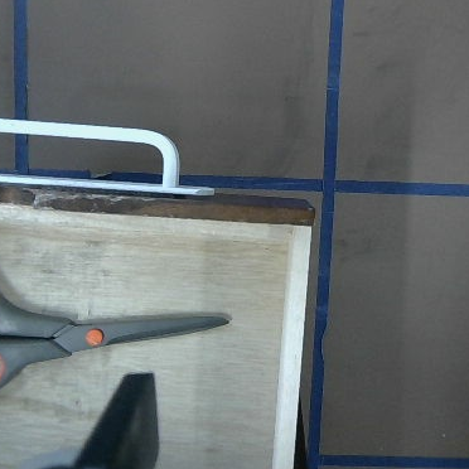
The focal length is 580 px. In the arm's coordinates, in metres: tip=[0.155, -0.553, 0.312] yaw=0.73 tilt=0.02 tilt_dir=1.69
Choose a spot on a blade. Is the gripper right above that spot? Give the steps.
Blade: pixel (83, 337)
Spot straight below the gripper: (306, 254)
Error right in the image ≈ -0.134 m
Error up in the image ≈ -0.057 m
Image right, in the arm's axes = (cos(yaw), sin(yaw)) = (cos(0.73), sin(0.73)) = (0.745, 0.667)
Image up, in the arm's axes = (-sin(yaw), cos(yaw)) = (-0.667, 0.745)
Move = error right · image right + error up · image up = -0.134 · (0.745, 0.667) + (-0.057) · (-0.667, 0.745) = (-0.062, -0.132) m
Goal = tip + move = (0.155, -0.553) + (-0.062, -0.132) = (0.093, -0.685) m
Distance to move = √((-0.062)² + (-0.132)²) = 0.146 m
Lined up (within 0.02 m)? 0.146 ≥ 0.02, so no
